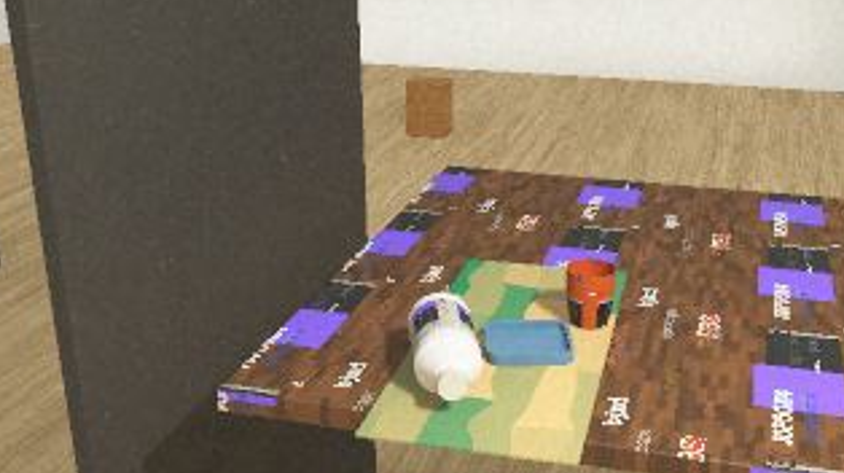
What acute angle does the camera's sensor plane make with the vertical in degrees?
About 21 deg

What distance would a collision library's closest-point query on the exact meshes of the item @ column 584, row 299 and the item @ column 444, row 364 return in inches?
About 5.0 in

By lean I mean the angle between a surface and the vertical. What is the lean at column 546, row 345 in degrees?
About 86 deg

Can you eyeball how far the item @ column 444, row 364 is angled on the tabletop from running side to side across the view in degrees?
About 86 deg

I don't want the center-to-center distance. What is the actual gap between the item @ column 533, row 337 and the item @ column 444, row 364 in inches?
About 0.7 in

